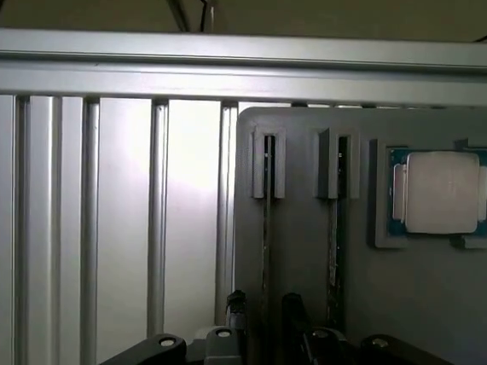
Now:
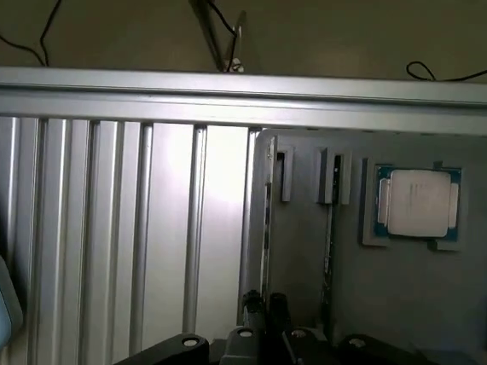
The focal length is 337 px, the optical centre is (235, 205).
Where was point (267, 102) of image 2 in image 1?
[247, 70]
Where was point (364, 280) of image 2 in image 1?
[375, 293]
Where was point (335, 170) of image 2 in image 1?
[339, 155]
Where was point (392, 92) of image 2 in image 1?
[404, 55]
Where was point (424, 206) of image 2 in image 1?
[449, 198]
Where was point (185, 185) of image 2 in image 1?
[144, 178]
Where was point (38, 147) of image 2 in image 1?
out of view
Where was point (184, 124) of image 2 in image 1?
[140, 99]
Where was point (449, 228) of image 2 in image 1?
[478, 222]
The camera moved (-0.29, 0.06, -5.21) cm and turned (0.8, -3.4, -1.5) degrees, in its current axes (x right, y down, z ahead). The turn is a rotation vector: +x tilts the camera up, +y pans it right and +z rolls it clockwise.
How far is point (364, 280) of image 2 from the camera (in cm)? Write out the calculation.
Same point in image 1: (375, 293)
Lens distortion: small
With the camera's turn undone = (375, 293) rotated by (-0.8, 3.4, 1.5) degrees = (397, 305)
Parallax in x = 397 - 364 = 33 px
Pixels from centre = 397 - 235 = 162 px
Depth = (focal length × move right - pixels from centre × move ahead) / parallax = (337 × (-0.29) - 162 × (-5.21)) / 33 = (-97.73 - (-844.02)) / 33 = 746.29 / 33 = 22.6 cm
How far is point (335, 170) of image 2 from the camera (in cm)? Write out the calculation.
Same point in image 1: (339, 155)
Lens distortion: small
With the camera's turn undone = (339, 155) rotated by (-0.8, 3.4, 1.5) degrees = (362, 162)
Parallax in x = 362 - 335 = 27 px
Pixels from centre = 362 - 235 = 127 px
Depth = (focal length × move right - pixels from centre × move ahead) / parallax = (337 × (-0.29) - 127 × (-5.21)) / 27 = (-97.73 - (-661.67)) / 27 = 563.94 / 27 = 20.9 cm
